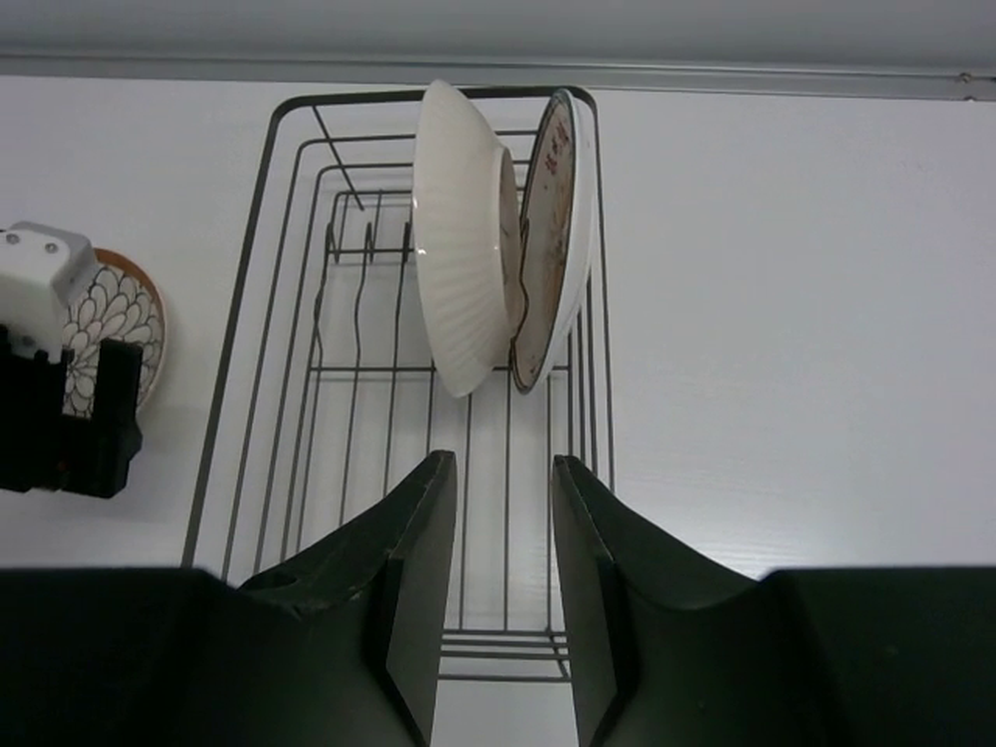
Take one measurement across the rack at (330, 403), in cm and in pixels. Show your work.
Physical size ~ 32.4 cm
Opposite edges: (225, 343), (610, 420)
Size in pixels = sqrt((610 - 225)**2 + (420 - 343)**2) = 393 px
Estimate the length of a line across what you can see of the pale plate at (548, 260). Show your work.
Physical size ~ 16.9 cm
Opposite edges: (548, 374), (567, 90)
Size in pixels = sqrt((567 - 548)**2 + (374 - 90)**2) = 285 px
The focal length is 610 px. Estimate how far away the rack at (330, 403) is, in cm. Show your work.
Depth = focal length * physical size / size in pixels = 610 * 32.4 / 393 = 50.3 cm
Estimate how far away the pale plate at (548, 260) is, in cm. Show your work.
Depth = focal length * physical size / size in pixels = 610 * 16.9 / 285 = 36.2 cm
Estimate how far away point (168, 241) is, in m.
0.560
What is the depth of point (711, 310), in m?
0.503
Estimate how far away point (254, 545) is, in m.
0.460
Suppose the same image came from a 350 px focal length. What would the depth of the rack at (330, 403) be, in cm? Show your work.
Depth = focal length * physical size / size in pixels = 350 * 32.4 / 393 = 28.9 cm
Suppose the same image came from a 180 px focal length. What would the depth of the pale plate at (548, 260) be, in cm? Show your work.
Depth = focal length * physical size / size in pixels = 180 * 16.9 / 285 = 10.7 cm
